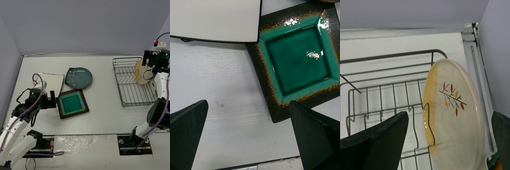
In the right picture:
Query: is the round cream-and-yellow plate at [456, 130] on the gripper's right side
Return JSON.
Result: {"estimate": true}
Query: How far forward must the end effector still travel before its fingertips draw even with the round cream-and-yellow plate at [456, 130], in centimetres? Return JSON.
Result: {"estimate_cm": 3.4}
